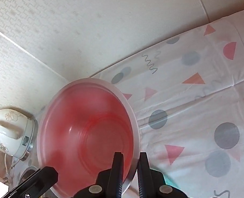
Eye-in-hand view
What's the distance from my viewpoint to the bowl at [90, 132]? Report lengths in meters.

around 0.186 meters

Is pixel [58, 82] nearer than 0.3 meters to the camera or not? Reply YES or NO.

NO

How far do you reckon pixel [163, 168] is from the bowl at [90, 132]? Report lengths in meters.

around 0.101 meters

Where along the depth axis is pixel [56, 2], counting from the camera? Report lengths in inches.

around 10.8 inches

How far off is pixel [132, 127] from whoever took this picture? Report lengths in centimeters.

around 11.4 centimeters

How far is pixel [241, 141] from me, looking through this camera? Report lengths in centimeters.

around 14.3 centimeters

